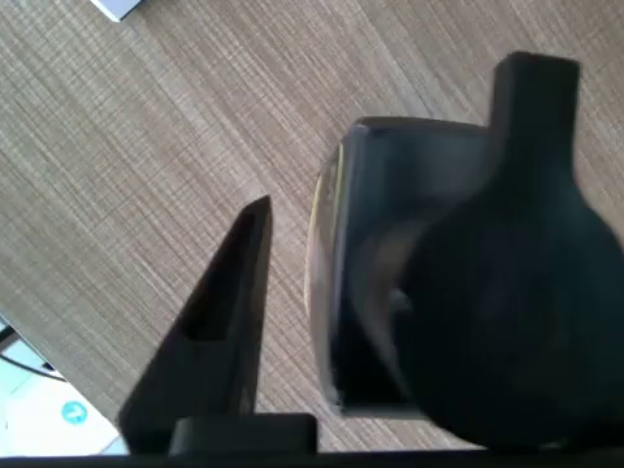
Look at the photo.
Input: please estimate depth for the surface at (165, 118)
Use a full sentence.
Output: The z-distance from the camera to the surface at (165, 118) is 0.178m.
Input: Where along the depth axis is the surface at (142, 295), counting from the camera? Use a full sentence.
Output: The surface at (142, 295) sits 0.191m from the camera.
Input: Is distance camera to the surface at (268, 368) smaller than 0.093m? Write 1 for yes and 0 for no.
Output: 0
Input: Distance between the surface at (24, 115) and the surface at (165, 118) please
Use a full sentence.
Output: The distance from the surface at (24, 115) to the surface at (165, 118) is 0.058m.
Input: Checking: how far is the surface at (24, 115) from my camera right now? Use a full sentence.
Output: The distance from the camera to the surface at (24, 115) comes out to 0.179m.
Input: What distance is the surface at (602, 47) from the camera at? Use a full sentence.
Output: Along the camera's viewing axis, the surface at (602, 47) is 0.169m out.
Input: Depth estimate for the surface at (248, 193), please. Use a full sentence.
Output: From where the picture was taken, the surface at (248, 193) is about 0.182m away.
